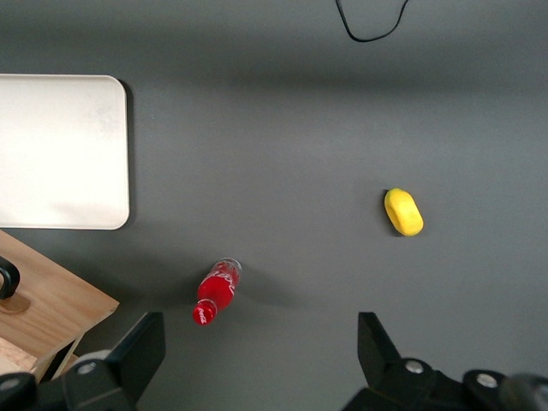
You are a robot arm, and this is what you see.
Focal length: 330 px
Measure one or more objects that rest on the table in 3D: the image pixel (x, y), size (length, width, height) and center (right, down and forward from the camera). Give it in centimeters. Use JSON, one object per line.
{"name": "red soda bottle", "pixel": [216, 291], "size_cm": [4.9, 4.2, 19.3], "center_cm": [-8.1, 11.9, 51.0]}
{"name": "yellow object", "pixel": [402, 210], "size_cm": [8.2, 4.4, 5.0], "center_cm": [21.8, 1.1, 56.2]}

